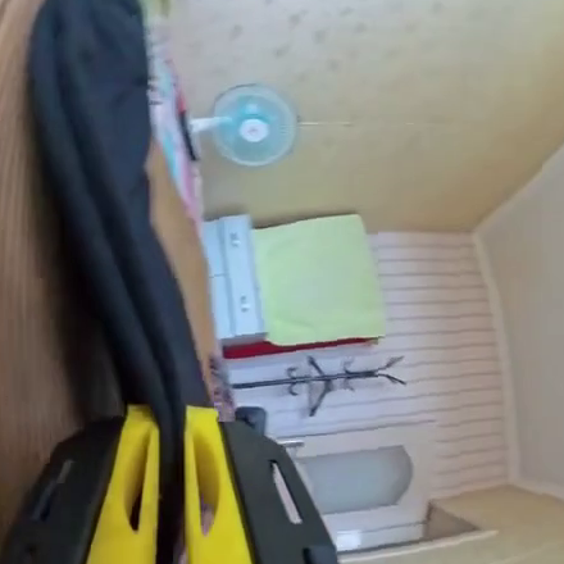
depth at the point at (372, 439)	2.40 m
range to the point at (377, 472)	2.36 m
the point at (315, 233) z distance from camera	2.66 m
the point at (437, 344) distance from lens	2.83 m
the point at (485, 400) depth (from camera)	2.76 m
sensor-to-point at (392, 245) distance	3.06 m
